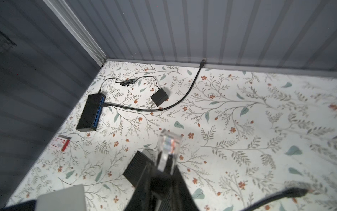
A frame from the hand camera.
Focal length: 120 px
Q: Depth estimate for pixel column 301, row 134, please.
1: 40.3 cm
2: 28.7 cm
A: 2
Q: Please tell me the depth of pixel column 202, row 81 as seen from the camera.
1: 23.2 cm
2: 41.4 cm
A: 2
Q: what is distance of the black power adapter at column 158, row 98 to the camera
1: 158.5 cm
2: 78.9 cm
3: 39.2 cm
A: 3
Q: Give me the depth of pixel column 79, row 62.
1: 30.6 cm
2: 56.2 cm
A: 2
Q: I'd like to know the distance between the thick black lead at column 182, row 99 and the black power adapter at column 158, row 98.
1: 4.4 cm
2: 13.0 cm
3: 7.6 cm
A: 3
Q: Give me the direct distance from pixel column 202, row 81 to pixel column 87, row 14.
1: 30.1 cm
2: 51.2 cm
3: 87.0 cm
4: 17.7 cm
A: 2
Q: Let me know the depth of the thick black lead at column 182, row 99.
1: 22.0 cm
2: 39.5 cm
A: 2
